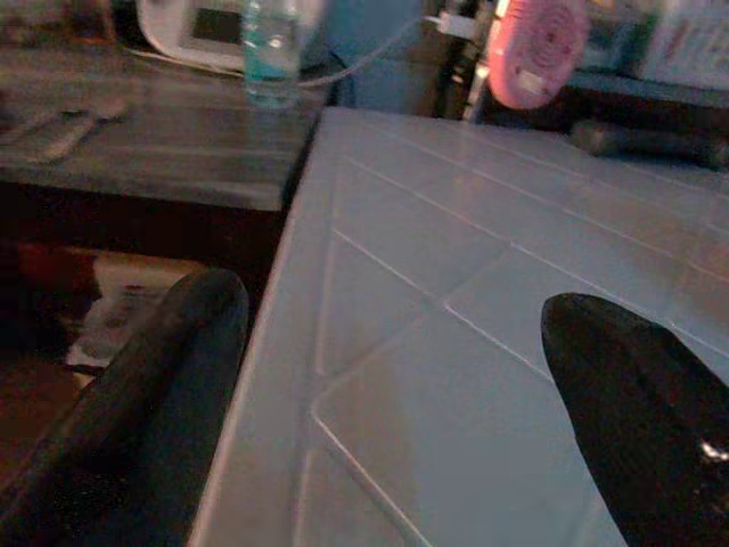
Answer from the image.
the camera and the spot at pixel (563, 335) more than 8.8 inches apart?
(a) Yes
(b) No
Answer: (b) No
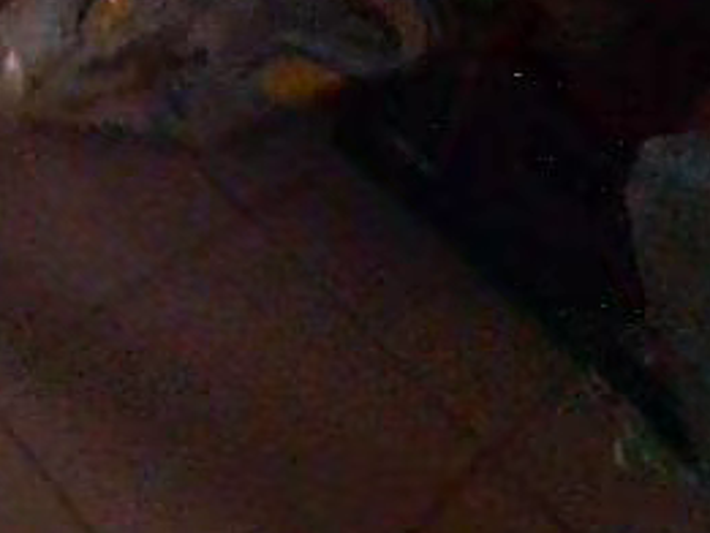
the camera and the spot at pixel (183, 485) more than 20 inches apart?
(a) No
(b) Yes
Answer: (b) Yes
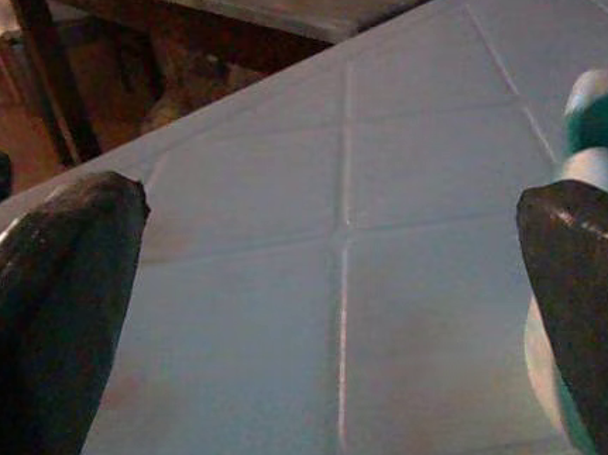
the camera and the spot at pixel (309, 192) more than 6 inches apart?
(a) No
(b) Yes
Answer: (b) Yes
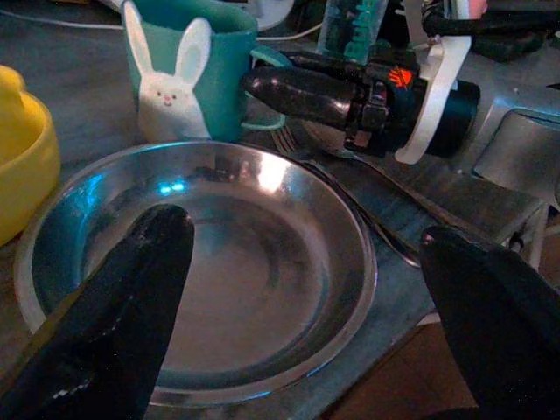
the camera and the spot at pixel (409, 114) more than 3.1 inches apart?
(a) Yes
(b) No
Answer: (a) Yes
